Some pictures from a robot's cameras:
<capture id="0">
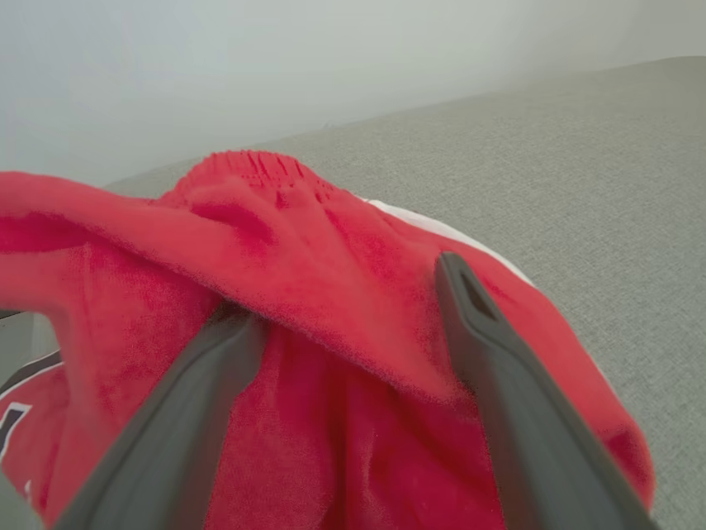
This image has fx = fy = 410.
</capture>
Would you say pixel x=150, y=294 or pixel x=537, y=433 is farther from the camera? The farther one is pixel x=150, y=294.
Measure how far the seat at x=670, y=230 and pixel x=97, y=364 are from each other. Around 38.3cm.
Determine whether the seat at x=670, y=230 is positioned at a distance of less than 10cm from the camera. No.
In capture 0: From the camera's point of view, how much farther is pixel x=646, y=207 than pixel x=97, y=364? Looks like 24.8cm.
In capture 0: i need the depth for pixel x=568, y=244 Maybe 31.1cm.
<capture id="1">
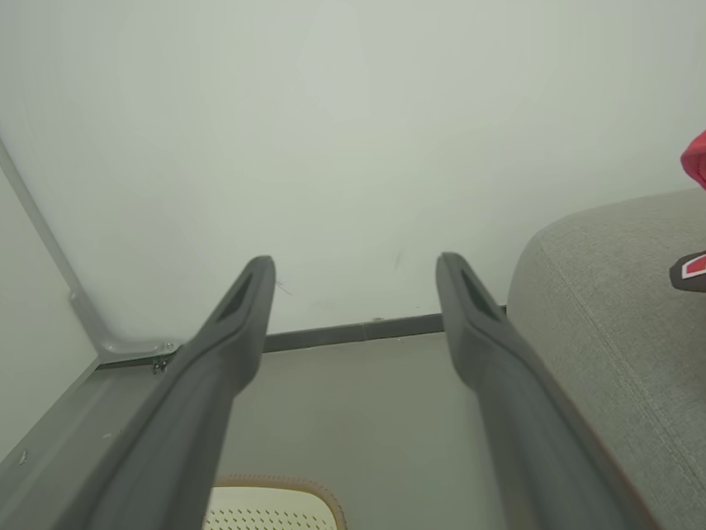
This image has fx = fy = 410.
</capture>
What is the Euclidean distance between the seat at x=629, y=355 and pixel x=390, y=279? I'd say 60.1cm.
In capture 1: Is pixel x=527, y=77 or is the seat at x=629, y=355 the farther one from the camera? That would be pixel x=527, y=77.
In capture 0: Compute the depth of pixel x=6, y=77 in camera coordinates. 48.8cm or so.
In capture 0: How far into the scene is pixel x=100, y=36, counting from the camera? Close to 50.9cm.
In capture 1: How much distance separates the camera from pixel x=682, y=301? Looks like 32.8cm.
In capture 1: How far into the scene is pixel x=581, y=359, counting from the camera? Roughly 36.2cm from the viewpoint.
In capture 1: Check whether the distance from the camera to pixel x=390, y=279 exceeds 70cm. Yes.
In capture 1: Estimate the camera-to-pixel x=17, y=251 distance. Around 86.8cm.
